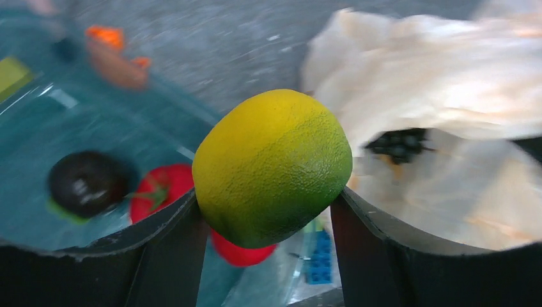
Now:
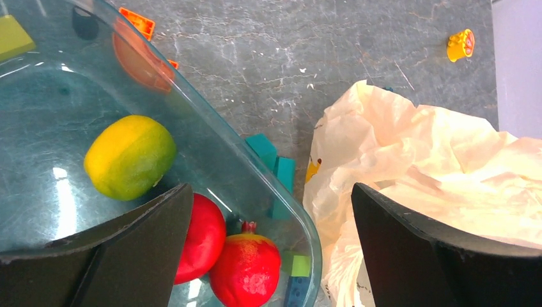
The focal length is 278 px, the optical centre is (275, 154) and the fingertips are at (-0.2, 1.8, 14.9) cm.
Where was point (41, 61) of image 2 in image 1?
[37, 88]
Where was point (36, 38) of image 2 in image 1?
[29, 71]
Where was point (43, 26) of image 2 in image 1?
[31, 59]
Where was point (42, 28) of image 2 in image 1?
[33, 62]
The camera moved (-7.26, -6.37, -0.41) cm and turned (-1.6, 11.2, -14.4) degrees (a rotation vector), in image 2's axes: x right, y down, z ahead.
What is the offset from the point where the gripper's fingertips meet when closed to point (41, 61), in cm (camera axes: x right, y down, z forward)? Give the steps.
Match in image 1: (37, 88)
Lens distortion: small
With the camera's turn undone = (37, 88) rotated by (1.6, -11.2, 14.4) degrees = (-47, -14)
Shift in x = -47 - 41 = -88 px
Pixels from centre = -47 - 275 = -322 px
Depth = (focal length * move right - pixels from centre * move ahead) / shift = (278 * (-7.26) - (-322) * (-0.41)) / (-88) = (-2018.28 - 132.02) / (-88) = -2150.3 / (-88) = 24.4 cm
Right of the camera: about -20.9 cm
Down from the camera: about -8.3 cm
Offset = (right, down, depth) - fingertips = (-20.9, -8.3, 24.4) - (-0.2, 1.8, 14.9) = (-20.7, -10.1, 9.5) cm
If I closed now, would that point be between the fingertips? no
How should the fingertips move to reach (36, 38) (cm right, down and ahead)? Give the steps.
Match in image 1: (29, 71)
Lens distortion: small
With the camera's turn undone = (29, 71) rotated by (1.6, -11.2, 14.4) degrees = (-54, -38)
Shift in x = -54 - 36 = -90 px
Pixels from centre = -54 - 275 = -329 px
Depth = (focal length * move right - pixels from centre * move ahead) / shift = (278 * (-7.26) - (-329) * (-0.41)) / (-90) = (-2018.28 - 134.89) / (-90) = -2153.17 / (-90) = 23.9 cm
Right of the camera: about -20.8 cm
Down from the camera: about -10.2 cm
Offset = (right, down, depth) - fingertips = (-20.8, -10.2, 23.9) - (-0.2, 1.8, 14.9) = (-20.6, -12.0, 9.0) cm
If I closed now, would that point be between the fingertips? no
